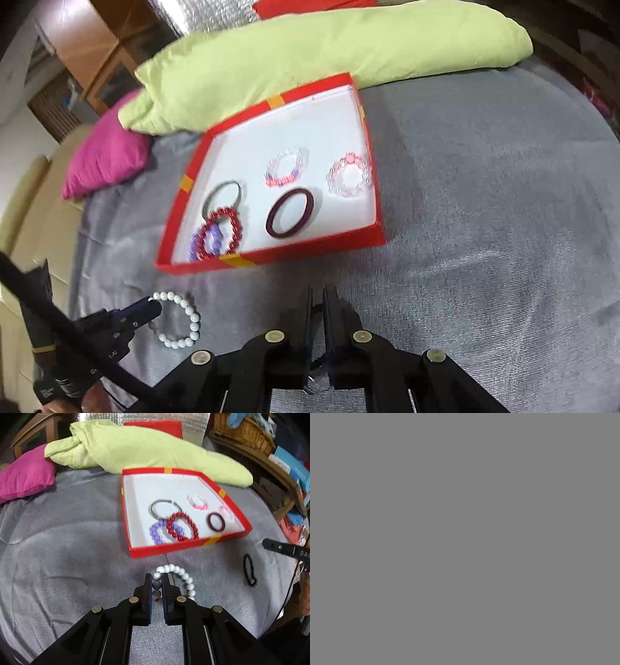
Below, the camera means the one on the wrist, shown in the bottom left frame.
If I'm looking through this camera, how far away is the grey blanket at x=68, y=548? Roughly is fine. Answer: roughly 17 centimeters
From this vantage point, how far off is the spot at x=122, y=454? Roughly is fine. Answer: roughly 26 centimeters
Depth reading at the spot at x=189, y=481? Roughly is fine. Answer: roughly 32 centimeters
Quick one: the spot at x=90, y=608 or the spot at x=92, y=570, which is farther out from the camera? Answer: the spot at x=92, y=570
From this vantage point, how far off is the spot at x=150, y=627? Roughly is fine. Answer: roughly 12 centimeters
